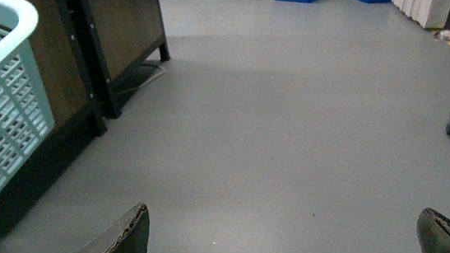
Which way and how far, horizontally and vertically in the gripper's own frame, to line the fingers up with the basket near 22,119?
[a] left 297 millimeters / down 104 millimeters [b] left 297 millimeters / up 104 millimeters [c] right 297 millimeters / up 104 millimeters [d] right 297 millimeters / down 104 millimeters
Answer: [a]
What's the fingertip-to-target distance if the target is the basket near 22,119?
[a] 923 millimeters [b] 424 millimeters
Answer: [b]
